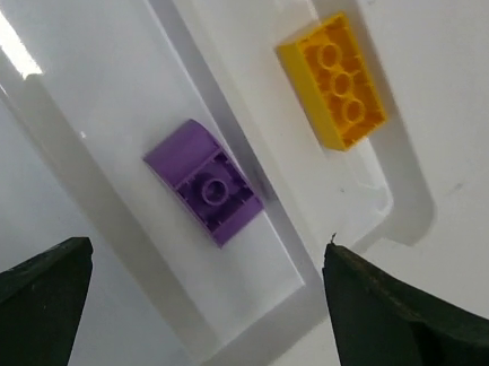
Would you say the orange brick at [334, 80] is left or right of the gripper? Right
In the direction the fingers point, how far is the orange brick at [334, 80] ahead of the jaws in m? ~0.118 m
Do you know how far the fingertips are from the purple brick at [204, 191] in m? ~0.067 m
